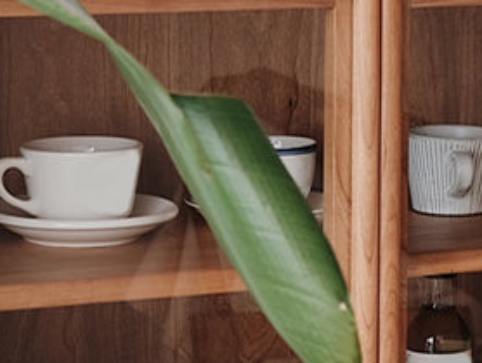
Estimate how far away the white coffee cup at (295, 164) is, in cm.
291.3
